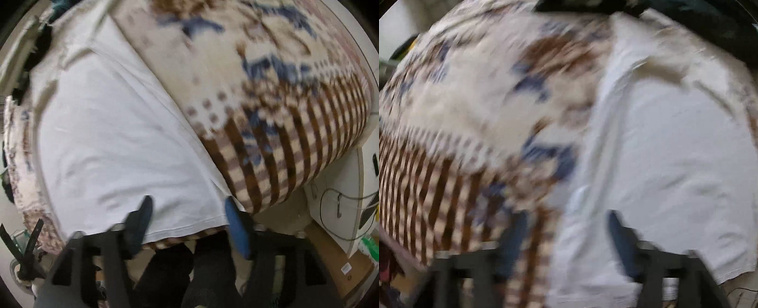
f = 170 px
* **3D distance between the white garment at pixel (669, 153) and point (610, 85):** 0.124 m
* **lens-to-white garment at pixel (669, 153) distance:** 0.197 m
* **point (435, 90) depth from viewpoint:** 0.227 m
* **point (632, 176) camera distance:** 0.189 m
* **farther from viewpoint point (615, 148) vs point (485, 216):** Point (615, 148)
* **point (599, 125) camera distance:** 0.200 m
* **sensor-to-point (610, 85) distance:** 0.218 m
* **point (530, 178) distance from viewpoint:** 0.183 m
